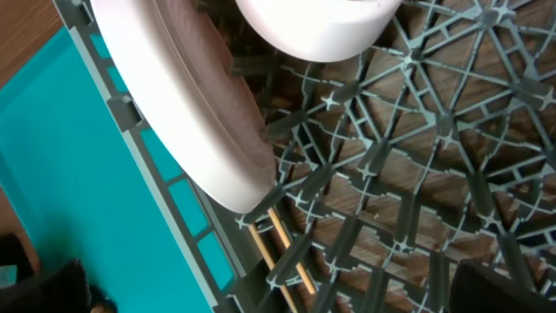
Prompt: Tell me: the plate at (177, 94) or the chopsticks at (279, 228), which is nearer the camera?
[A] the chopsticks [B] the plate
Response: B

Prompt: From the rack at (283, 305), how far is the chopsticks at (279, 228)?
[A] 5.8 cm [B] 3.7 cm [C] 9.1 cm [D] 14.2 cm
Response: C

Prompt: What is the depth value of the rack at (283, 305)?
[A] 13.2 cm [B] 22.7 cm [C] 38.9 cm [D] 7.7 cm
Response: C

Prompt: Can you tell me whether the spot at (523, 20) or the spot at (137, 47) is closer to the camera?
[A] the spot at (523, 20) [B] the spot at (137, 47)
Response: B

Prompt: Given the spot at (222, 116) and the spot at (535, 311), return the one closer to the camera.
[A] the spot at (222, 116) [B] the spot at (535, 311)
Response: B

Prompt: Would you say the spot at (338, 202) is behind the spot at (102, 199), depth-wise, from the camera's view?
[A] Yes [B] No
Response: B

